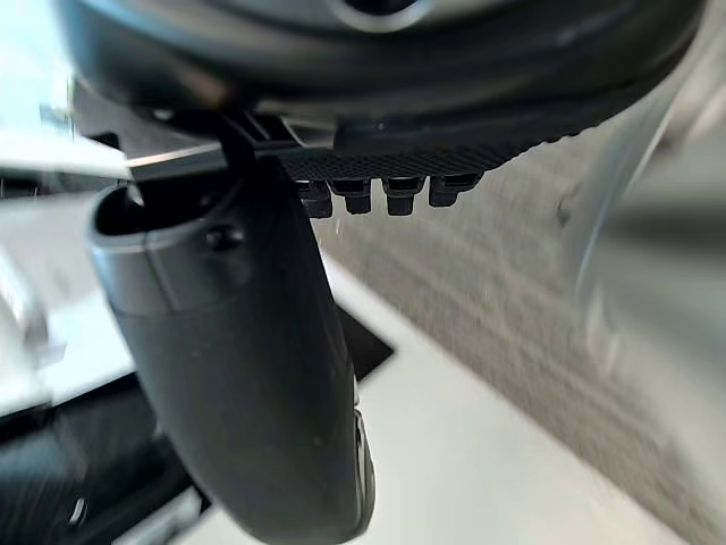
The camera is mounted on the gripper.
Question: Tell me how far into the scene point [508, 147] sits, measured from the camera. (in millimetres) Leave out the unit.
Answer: 61

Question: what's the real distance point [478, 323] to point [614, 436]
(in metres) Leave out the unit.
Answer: 0.248

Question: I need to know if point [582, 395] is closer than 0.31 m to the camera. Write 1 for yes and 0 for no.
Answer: 0

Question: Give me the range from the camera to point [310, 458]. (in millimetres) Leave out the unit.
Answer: 64

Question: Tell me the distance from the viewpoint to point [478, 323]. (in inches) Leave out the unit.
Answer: 22.4

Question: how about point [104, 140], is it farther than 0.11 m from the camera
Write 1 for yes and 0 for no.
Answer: 0

